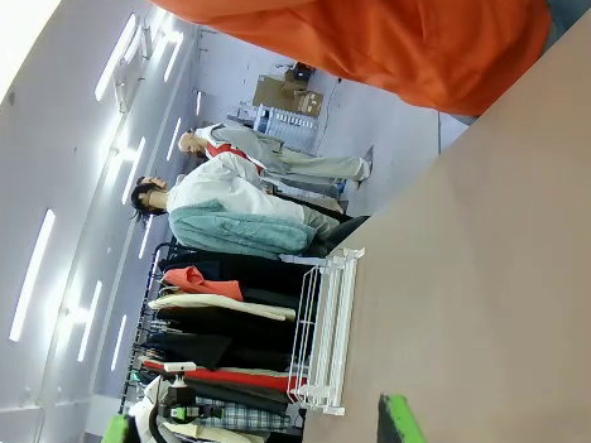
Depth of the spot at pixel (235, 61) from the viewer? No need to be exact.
It's roughly 548cm from the lens.
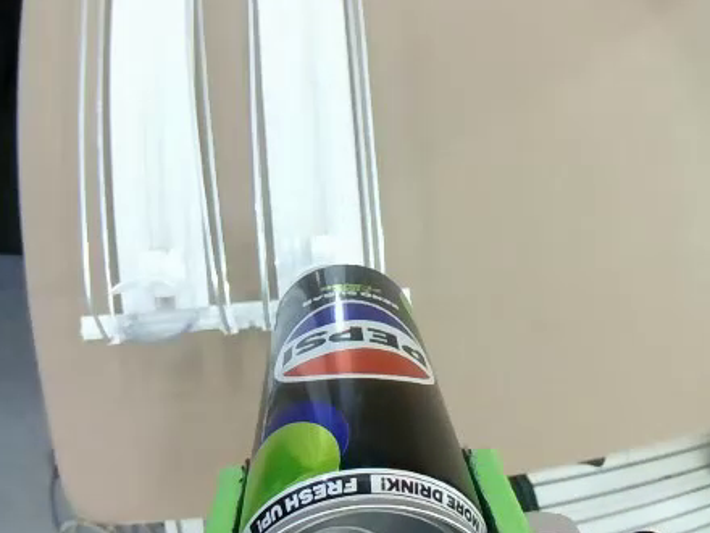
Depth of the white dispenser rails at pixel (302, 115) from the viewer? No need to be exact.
It's roughly 42cm from the lens.
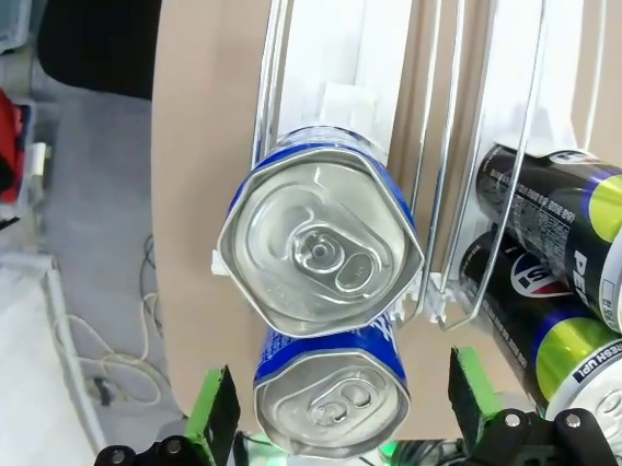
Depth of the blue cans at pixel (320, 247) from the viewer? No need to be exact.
It's roughly 10cm from the lens.
